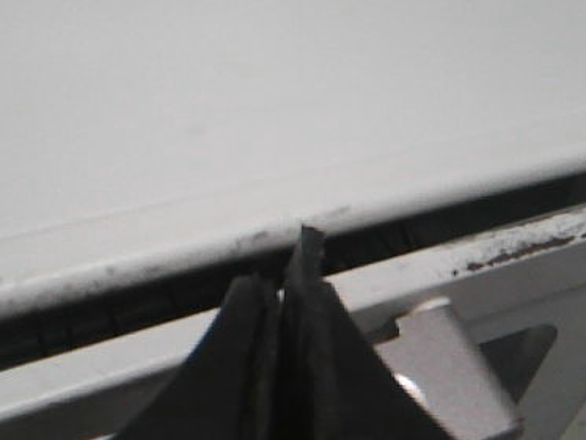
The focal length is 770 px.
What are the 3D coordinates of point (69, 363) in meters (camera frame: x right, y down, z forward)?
(-0.035, 0.022, 0.123)

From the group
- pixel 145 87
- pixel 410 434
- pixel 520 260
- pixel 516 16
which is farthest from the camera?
pixel 516 16

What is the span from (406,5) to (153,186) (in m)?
0.12

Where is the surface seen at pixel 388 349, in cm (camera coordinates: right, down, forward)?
(1.7, 2.3, 13.9)

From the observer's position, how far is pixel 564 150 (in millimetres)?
172

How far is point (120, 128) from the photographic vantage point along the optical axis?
0.17 m

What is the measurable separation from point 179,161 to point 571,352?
0.13 metres

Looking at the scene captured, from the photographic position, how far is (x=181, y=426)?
0.256 feet

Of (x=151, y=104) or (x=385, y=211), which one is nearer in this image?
(x=385, y=211)

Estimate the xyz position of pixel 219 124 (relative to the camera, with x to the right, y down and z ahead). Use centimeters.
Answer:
(-1.6, -2.1, 17.0)

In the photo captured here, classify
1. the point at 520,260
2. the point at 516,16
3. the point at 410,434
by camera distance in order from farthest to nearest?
the point at 516,16 → the point at 520,260 → the point at 410,434

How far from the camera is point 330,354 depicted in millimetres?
95

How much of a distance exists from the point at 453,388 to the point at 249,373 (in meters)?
0.05

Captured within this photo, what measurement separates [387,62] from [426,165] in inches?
1.99

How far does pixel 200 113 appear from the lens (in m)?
0.17

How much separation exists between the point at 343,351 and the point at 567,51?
0.497ft

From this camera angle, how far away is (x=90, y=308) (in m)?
0.13

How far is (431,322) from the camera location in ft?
0.48

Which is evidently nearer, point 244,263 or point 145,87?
point 244,263

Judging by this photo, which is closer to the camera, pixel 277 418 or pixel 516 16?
pixel 277 418

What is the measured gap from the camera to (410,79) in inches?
7.65

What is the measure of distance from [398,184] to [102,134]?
0.209 ft

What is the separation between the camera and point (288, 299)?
119 mm
